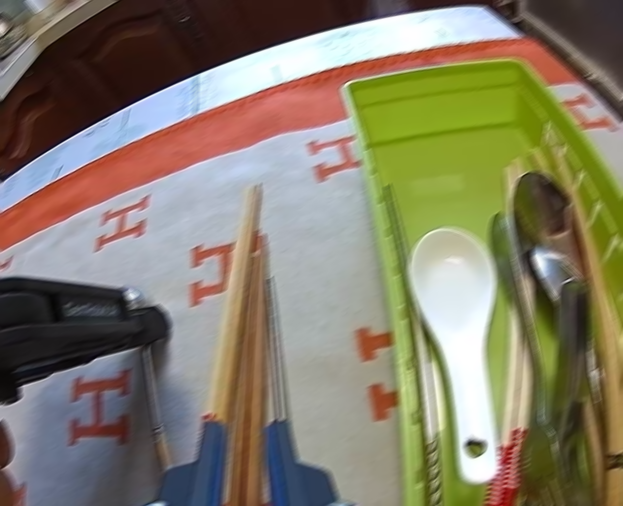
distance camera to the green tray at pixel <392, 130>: 25 cm
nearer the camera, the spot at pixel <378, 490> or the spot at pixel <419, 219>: the spot at pixel <378, 490>
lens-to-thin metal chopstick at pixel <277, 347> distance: 20 cm
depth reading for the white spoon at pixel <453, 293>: 18 cm
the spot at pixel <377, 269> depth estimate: 21 cm
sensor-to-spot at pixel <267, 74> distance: 38 cm
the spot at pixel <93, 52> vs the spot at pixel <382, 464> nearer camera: the spot at pixel <382, 464>
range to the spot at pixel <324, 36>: 40 cm
